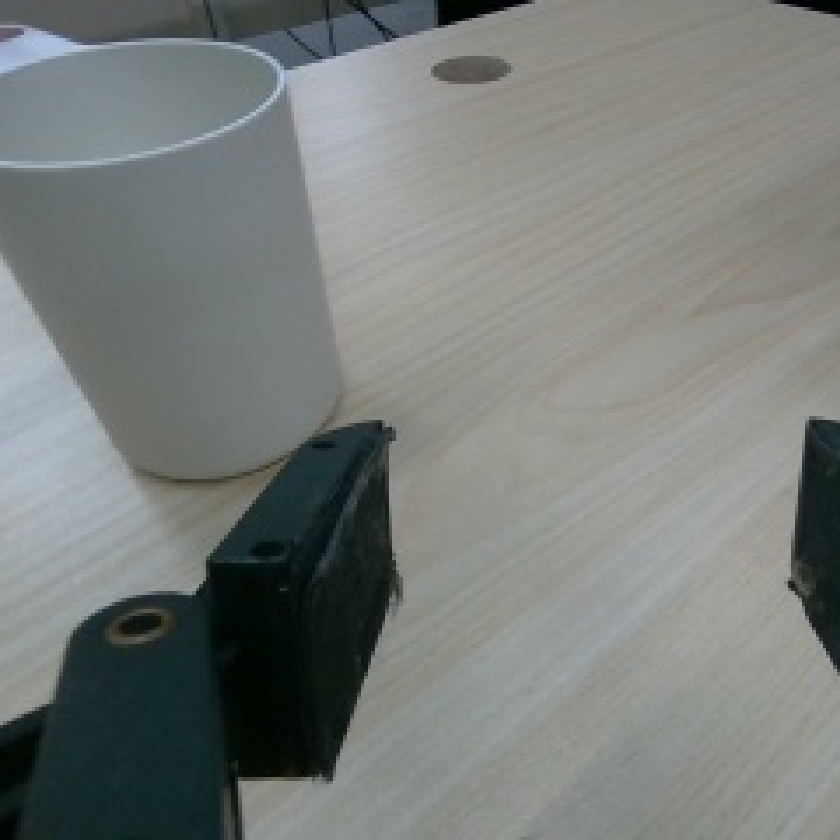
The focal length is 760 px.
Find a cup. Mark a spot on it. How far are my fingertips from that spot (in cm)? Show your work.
Where the fingertips would meet: pixel (600, 470), depth ≈ 11.4 cm
Cup: pixel (99, 225), depth ≈ 15.5 cm
Forward = object depth − fingertip depth = 15.5 − 11.4 = 4.1 cm
Right of the fingertips ≈ -9.9 cm
Down from the fingertips ≈ -4.8 cm
Straight-line distance = √(forward² + right² + down²) = √(4.1² + (-9.9)² + (-4.8)²) = 11.7 cm
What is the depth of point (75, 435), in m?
0.233
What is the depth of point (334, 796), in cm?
15.4
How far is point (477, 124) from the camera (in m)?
0.401
